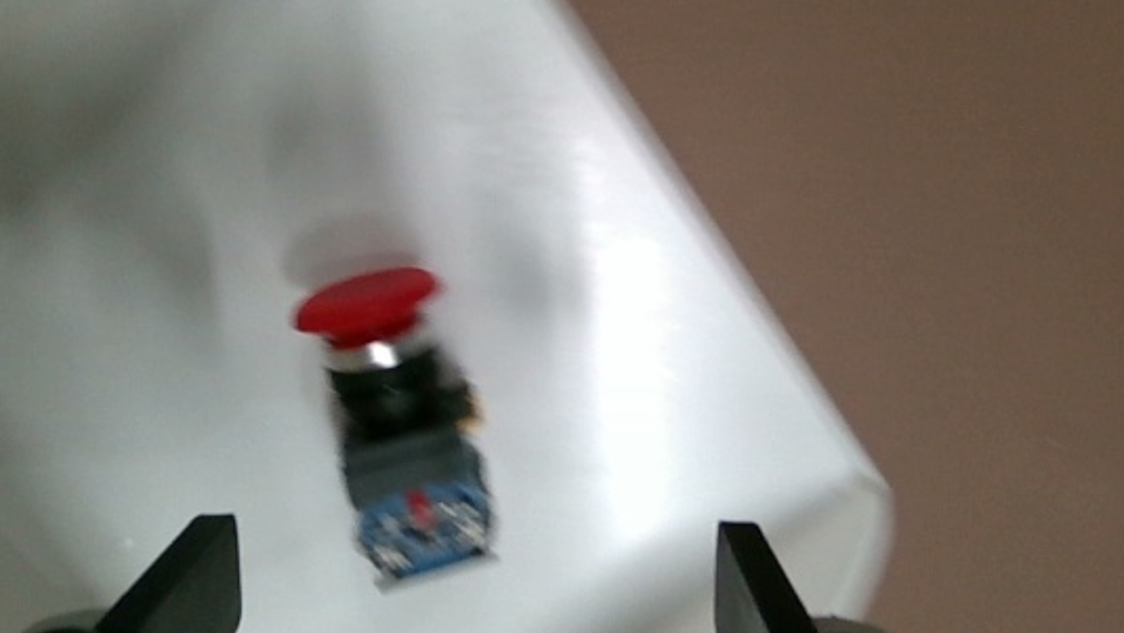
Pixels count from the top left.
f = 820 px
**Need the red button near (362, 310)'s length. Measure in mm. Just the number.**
43

